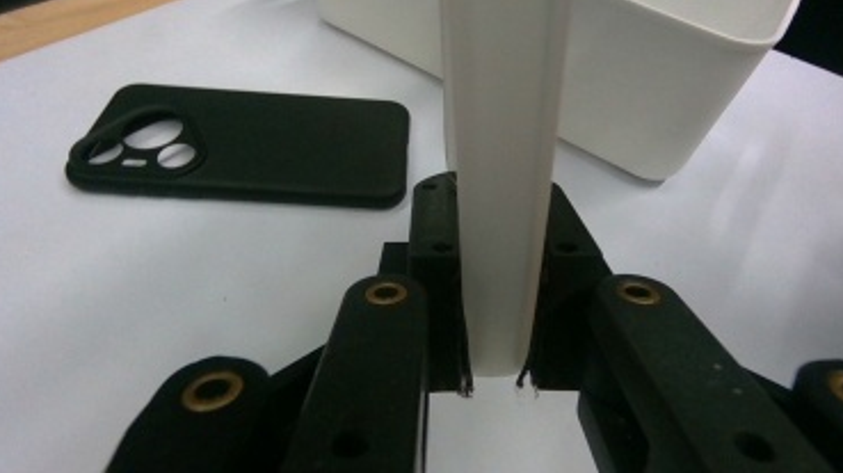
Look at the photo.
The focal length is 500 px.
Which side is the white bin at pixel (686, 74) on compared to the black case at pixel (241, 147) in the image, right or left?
right
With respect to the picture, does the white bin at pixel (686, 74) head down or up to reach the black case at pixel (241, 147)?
down
